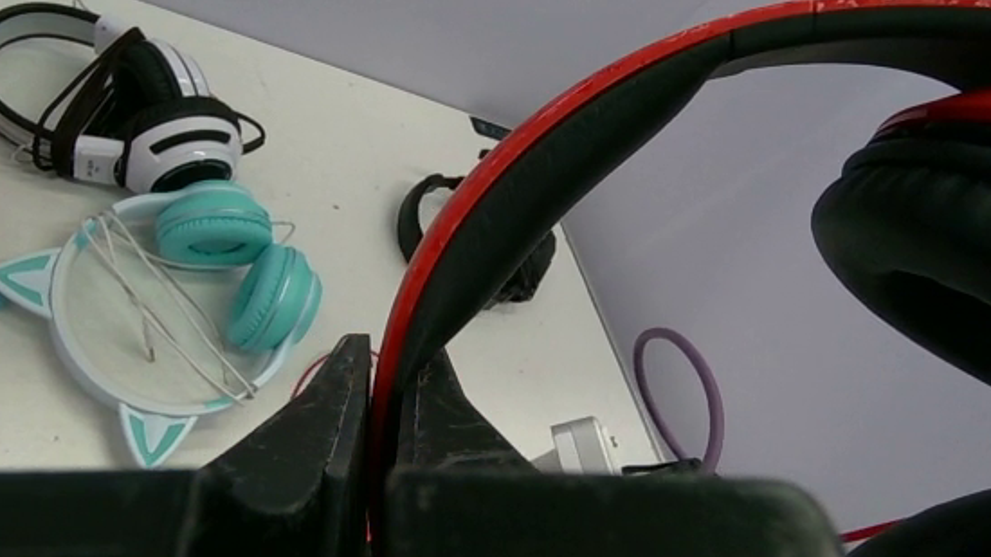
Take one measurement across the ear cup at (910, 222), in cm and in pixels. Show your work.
True span: about 4.6 cm
Edge pixels: (910, 109), (910, 339)
Apparent span = 339 - 109 = 230 px
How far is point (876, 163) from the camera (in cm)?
13.3
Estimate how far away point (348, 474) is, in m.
0.085
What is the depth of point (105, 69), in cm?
54.1
